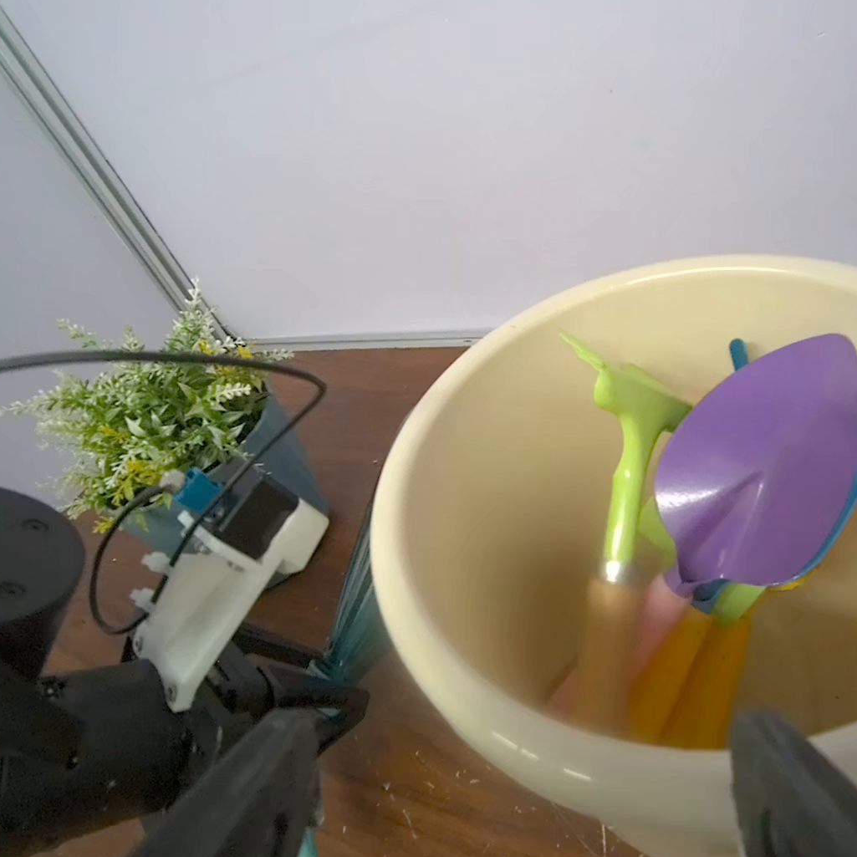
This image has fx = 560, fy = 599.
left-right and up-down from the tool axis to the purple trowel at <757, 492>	10.3 cm right, 4.0 cm down
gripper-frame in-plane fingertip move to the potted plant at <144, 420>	22.8 cm left, 7.1 cm down
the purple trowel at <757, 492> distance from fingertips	17.3 cm
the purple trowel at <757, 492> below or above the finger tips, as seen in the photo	above
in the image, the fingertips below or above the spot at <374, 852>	above
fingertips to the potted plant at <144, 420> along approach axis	25.6 cm
